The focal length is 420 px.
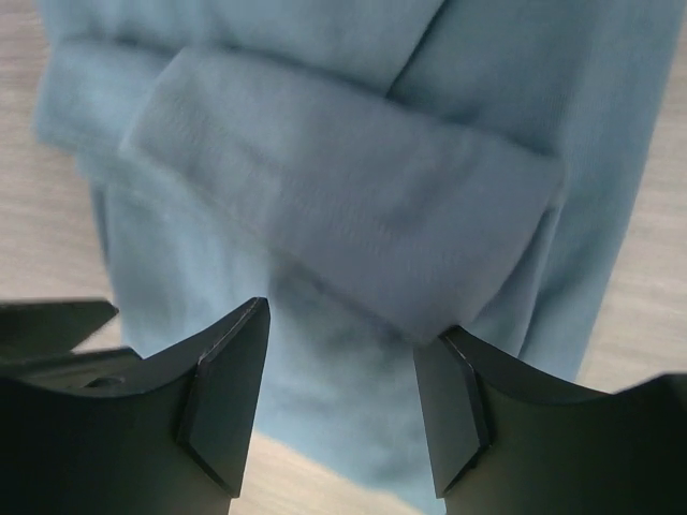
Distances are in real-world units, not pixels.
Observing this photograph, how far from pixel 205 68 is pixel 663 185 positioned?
5.62 inches

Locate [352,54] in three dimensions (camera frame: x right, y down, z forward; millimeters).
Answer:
(2, -61, 126)

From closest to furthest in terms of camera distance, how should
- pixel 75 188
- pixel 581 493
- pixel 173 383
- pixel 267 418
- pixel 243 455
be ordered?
1. pixel 581 493
2. pixel 173 383
3. pixel 243 455
4. pixel 267 418
5. pixel 75 188

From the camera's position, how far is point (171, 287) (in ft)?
0.710

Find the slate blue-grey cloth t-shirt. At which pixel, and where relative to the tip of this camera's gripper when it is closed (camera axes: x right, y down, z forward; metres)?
(355, 246), offset (0.006, -0.021, -0.029)

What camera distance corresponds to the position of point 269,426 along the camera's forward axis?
0.671 ft

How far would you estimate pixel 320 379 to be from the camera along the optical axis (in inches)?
6.62

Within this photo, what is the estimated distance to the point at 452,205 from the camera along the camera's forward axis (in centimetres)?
11.5

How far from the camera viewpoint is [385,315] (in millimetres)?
122

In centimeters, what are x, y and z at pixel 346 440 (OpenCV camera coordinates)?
(0.0, 7.8, 17.7)

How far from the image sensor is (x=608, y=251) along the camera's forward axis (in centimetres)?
12.4

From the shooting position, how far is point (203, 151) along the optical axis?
135 mm

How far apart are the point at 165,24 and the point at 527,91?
0.422ft

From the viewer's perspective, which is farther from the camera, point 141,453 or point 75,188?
point 75,188

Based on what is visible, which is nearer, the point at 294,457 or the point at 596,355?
the point at 596,355

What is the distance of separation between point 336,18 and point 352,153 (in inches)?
1.63

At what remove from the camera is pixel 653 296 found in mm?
131

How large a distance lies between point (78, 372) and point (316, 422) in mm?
96
